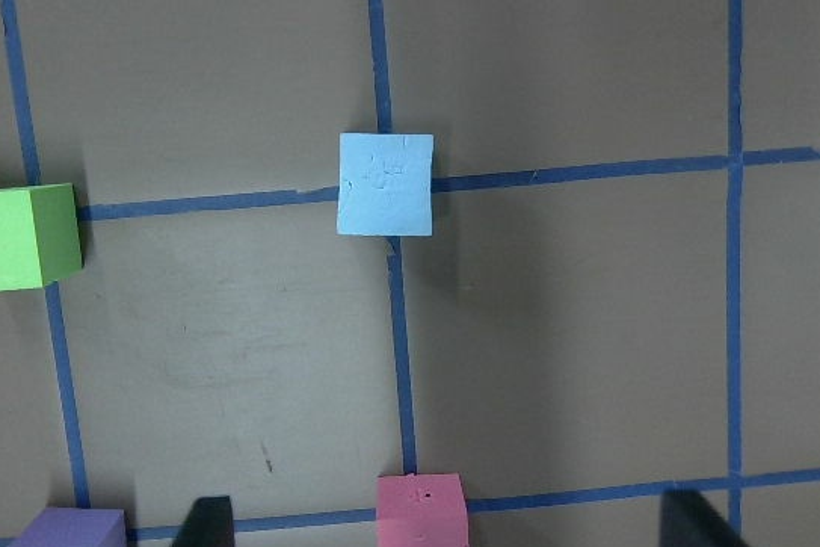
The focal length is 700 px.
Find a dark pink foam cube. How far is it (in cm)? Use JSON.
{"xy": [425, 537], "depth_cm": 46.6}
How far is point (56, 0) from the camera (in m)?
0.46
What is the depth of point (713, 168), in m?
0.48
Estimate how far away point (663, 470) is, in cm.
51.6
